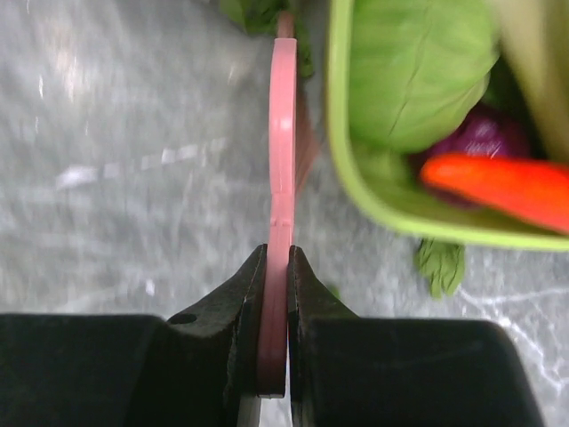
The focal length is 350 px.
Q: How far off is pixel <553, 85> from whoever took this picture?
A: 18.9 centimetres
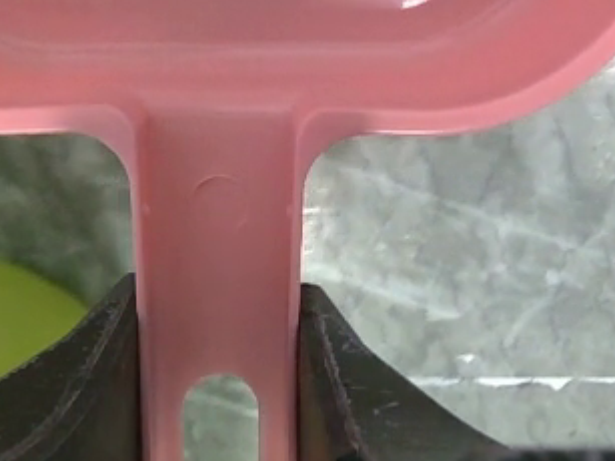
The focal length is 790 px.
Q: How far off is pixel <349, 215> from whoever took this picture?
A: 18.5 centimetres
